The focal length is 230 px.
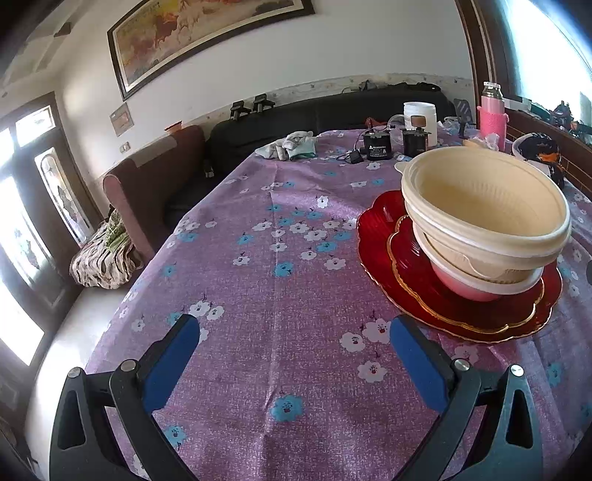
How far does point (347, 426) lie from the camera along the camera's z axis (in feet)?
0.358

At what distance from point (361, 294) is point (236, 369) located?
0.124 m

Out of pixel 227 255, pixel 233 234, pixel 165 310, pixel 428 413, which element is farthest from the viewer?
pixel 233 234

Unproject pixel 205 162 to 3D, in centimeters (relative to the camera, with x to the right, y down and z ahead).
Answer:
(-69.2, -67.5, 158.2)

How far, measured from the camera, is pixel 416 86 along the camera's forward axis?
1.146 metres

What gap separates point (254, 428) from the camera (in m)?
0.117

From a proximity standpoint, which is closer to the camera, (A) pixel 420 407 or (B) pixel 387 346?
(A) pixel 420 407

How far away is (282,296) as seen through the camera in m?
0.212

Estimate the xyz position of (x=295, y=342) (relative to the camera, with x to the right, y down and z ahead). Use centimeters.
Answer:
(0.0, 7.4, 17.0)

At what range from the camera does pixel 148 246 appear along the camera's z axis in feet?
3.887

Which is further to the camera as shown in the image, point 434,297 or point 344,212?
point 344,212

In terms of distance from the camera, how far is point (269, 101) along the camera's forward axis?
1.433m

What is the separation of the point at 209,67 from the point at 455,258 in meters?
2.032

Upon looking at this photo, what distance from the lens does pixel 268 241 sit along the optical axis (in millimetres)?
290

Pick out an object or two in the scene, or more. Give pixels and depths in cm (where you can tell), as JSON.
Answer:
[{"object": "purple floral tablecloth", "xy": [281, 259], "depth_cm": 25.6}, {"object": "pink bowl", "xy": [463, 287]}]

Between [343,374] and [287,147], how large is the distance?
1.749 ft

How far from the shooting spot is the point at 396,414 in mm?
106

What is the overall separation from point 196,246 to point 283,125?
1363 millimetres
